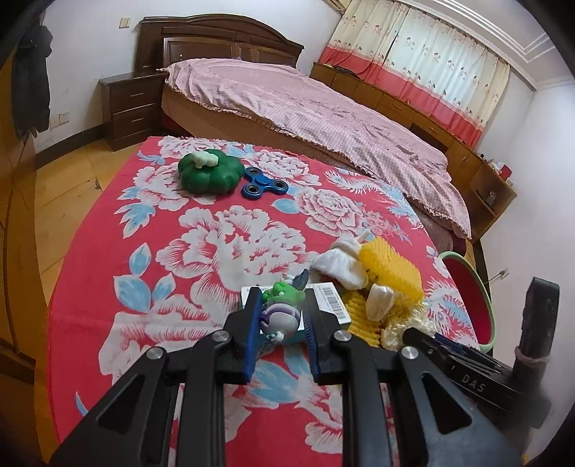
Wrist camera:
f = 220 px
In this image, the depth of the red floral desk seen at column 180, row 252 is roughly 206 millimeters.
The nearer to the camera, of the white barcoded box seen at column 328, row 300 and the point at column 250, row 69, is the white barcoded box seen at column 328, row 300.
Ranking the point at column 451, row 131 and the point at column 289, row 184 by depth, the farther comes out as the point at column 451, row 131.
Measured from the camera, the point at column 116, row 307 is 146 millimeters away.
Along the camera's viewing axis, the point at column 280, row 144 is 843 millimeters out.
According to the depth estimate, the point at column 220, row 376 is 62 millimeters from the camera.
